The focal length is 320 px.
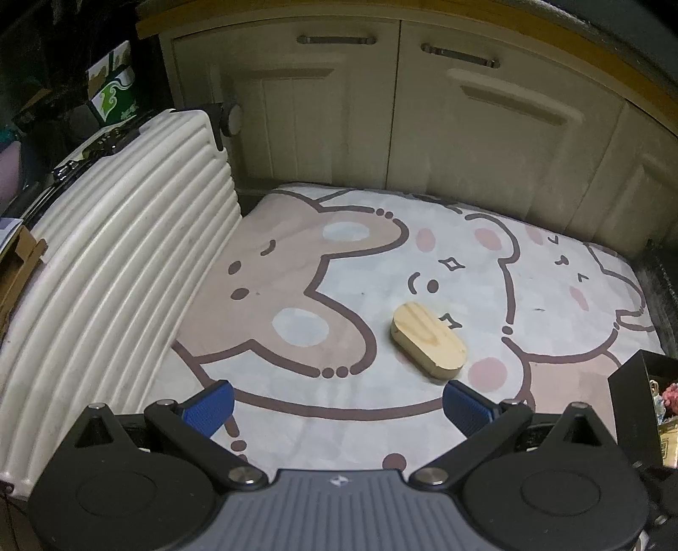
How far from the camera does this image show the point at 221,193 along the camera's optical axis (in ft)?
1.316

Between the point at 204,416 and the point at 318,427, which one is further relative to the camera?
the point at 318,427

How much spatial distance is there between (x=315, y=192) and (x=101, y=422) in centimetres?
47.7

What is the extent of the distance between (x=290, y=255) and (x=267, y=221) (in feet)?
0.293

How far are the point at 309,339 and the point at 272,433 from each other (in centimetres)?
10.8

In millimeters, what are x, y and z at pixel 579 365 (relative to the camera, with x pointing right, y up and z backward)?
(303, -70, -311)

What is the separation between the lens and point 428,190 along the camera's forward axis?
489 millimetres

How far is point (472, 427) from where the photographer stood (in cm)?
10.8

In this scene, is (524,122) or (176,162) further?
(524,122)

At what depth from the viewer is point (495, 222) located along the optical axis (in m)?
0.454

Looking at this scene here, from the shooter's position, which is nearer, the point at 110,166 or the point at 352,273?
the point at 110,166

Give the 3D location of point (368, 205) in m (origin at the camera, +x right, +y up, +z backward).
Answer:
(0.047, 0.161, -0.468)

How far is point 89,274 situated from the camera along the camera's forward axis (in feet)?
0.687

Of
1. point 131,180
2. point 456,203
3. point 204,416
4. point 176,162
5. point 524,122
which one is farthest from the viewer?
point 456,203

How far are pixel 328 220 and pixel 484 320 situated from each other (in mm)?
260

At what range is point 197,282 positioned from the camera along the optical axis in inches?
15.59

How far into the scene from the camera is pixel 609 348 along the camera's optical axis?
12.82 inches

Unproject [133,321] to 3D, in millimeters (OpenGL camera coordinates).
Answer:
(-212, -12, -278)

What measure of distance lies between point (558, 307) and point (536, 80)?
32.1 centimetres

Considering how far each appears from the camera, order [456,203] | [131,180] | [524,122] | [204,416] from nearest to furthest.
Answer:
[204,416], [131,180], [524,122], [456,203]

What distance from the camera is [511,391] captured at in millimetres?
294

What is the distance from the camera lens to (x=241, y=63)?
347mm

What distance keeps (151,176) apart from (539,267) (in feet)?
1.705
